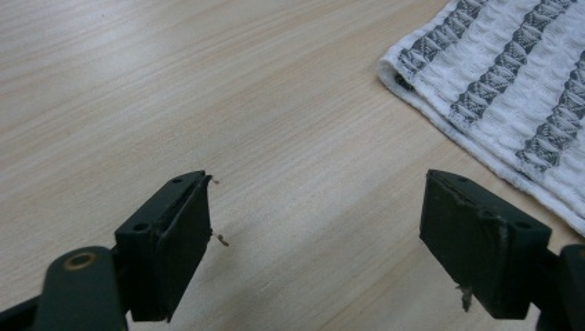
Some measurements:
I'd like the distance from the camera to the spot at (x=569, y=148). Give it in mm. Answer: 137 mm
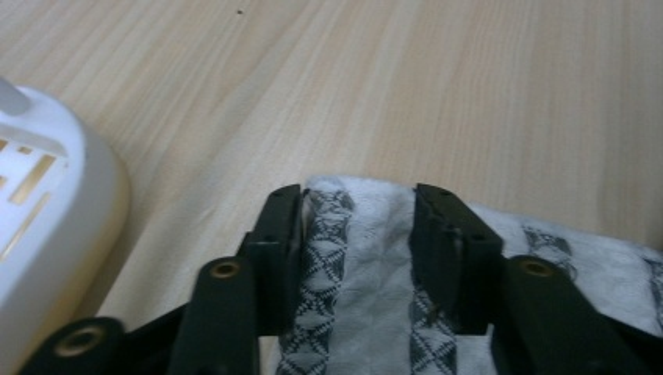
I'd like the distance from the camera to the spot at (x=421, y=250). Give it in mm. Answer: 92 mm
